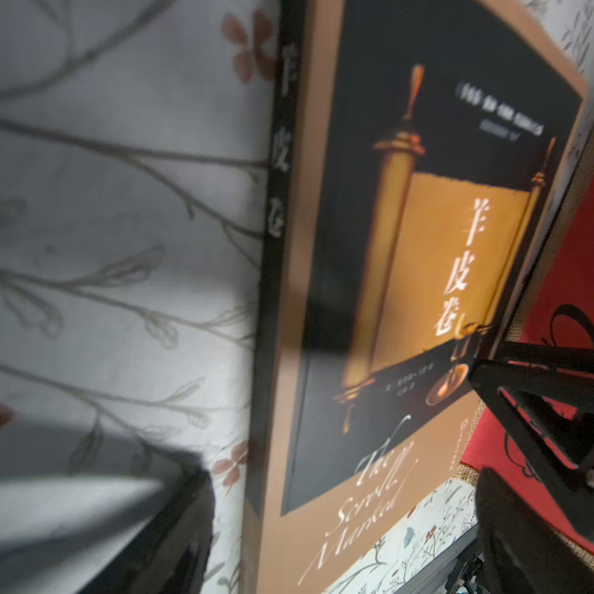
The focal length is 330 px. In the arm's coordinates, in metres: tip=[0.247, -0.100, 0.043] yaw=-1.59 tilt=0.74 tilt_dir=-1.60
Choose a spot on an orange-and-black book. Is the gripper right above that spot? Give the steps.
Orange-and-black book: pixel (429, 97)
Where the gripper would land: (310, 450)
Offset right in the image ≈ 0.039 m
Offset up in the image ≈ 0.092 m
Image right, in the arm's axes = (cos(yaw), sin(yaw)) = (cos(-1.59), sin(-1.59)) = (-0.019, -1.000)
Image up, in the arm's axes = (-sin(yaw), cos(yaw)) = (1.000, -0.019)
Move = offset right × image right + offset up × image up = 0.039 × (-0.019, -1.000) + 0.092 × (1.000, -0.019) = (0.091, -0.041) m
Goal = tip + move = (0.247, -0.100) + (0.091, -0.041) = (0.338, -0.141) m
Distance to move = √(0.091² + (-0.041)²) = 0.100 m
Lined up (within 0.02 m)? 0.100 ≥ 0.02, so no
